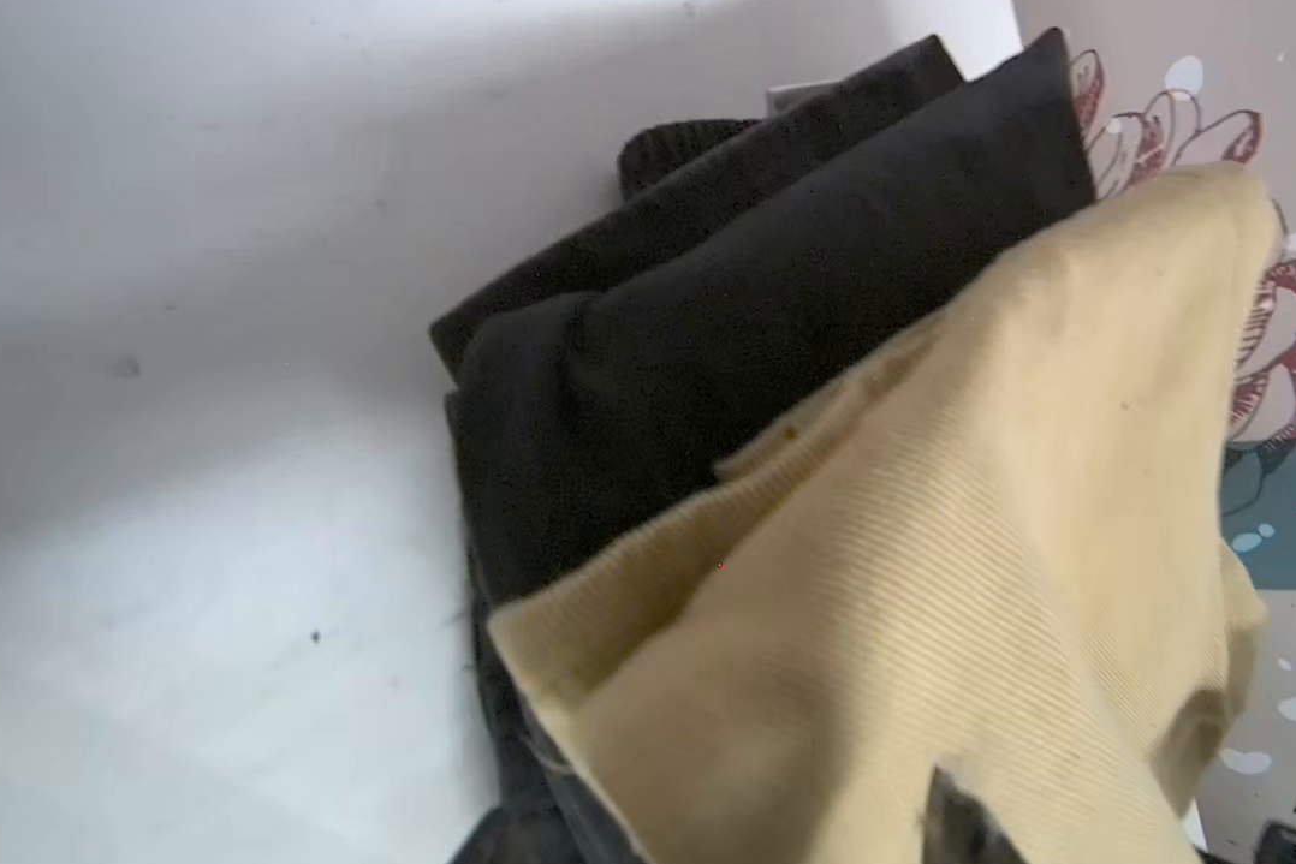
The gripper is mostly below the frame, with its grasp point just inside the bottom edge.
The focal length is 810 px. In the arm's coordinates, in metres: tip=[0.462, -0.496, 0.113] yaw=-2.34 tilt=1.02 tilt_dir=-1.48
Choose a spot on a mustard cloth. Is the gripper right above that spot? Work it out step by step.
Mustard cloth: at (953, 584)
Going straight down, the gripper lands at: (393, 740)
Gap right in the picture ≈ 0.036 m
Gap up in the picture ≈ 0.026 m
Picture right, in the arm's axes = (cos(yaw), sin(yaw)) = (cos(-2.34), sin(-2.34)) = (-0.696, -0.718)
Picture up, in the arm's axes = (-sin(yaw), cos(yaw)) = (0.718, -0.696)
Move = gap right * picture right + gap up * picture up = 0.036 * (-0.696, -0.718) + 0.026 * (0.718, -0.696) = (-0.006, -0.044) m
Goal = tip + move = (0.462, -0.496) + (-0.006, -0.044) = (0.456, -0.540) m
Length of the move = sqrt((-0.006)^2 + (-0.044)^2) = 0.044 m
Lined up (within 0.02 m)? 0.044 >= 0.02, so no
